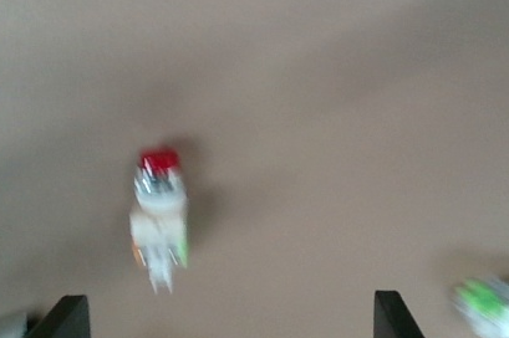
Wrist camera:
How far do I need to slide sideways to line up with the button @ (158, 218) (m)?

Left: 0.053m

How far in front of the tool tip does the button @ (158, 218) sit along the gripper's axis, ignoring sideways offset (m)?

0.123m

